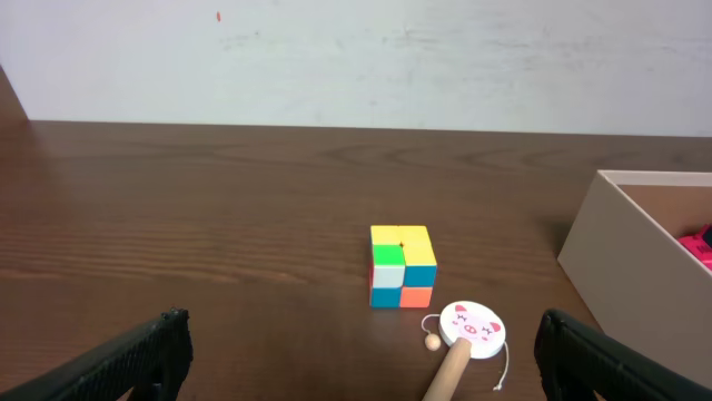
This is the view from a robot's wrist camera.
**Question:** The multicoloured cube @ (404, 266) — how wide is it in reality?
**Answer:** The real width of the multicoloured cube @ (404, 266) is roughly 1.9 in.

